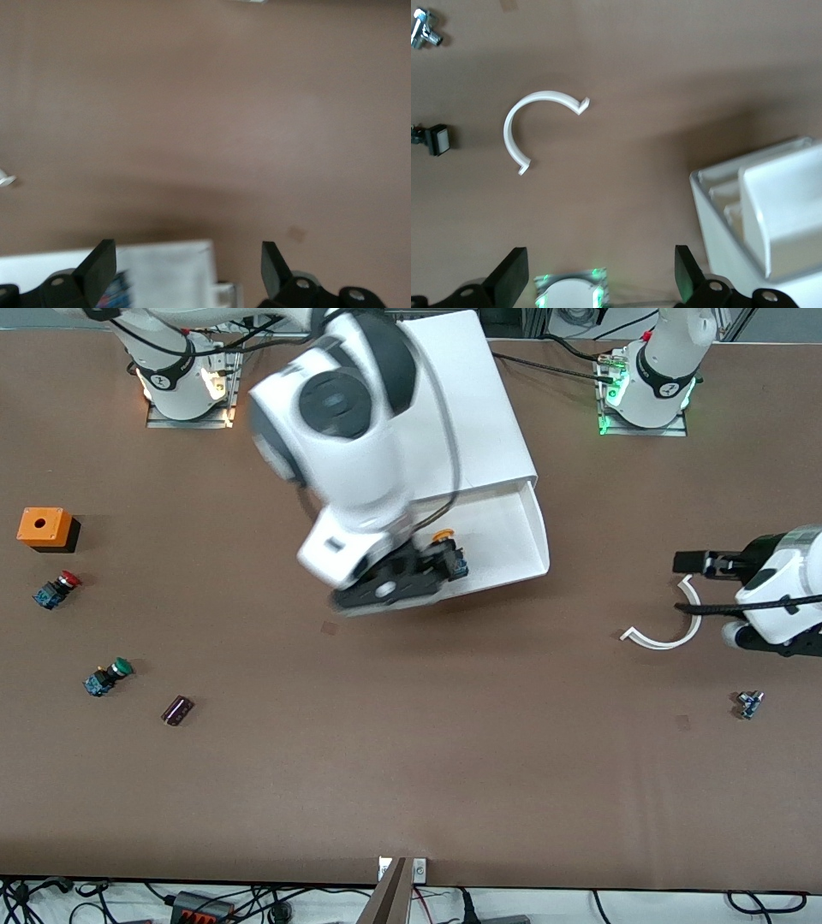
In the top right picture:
Estimate the distance between the camera and the point at (781,221). Report lengths in centimetres.
Answer:
It's roughly 36.1 cm from the lens.
In terms of depth, which comes first from the camera: the cabinet seen at (771,212) or the point at (518,95)?
Answer:
The cabinet seen at (771,212), I think.
What's the straight distance from the point at (781,221) over to the cabinet seen at (771,212) (centimetres)?
Answer:
I'd say 3.3 cm.
distance the point at (766,26) and the point at (518,95)
Report lengths in centimetres.
Answer:
My estimate is 44.6 cm.
The point at (428,92) — depth (centimetres)?
Answer:
About 40.9 cm.
